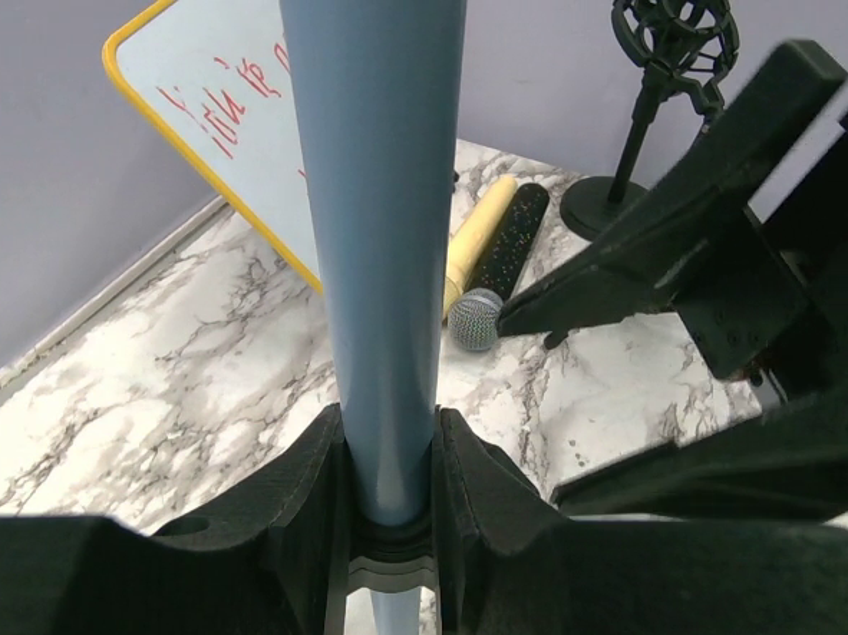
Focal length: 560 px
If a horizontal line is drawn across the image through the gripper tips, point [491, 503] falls below it.
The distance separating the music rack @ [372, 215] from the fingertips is 87 millimetres.
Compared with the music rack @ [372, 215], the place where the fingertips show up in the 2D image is lower.
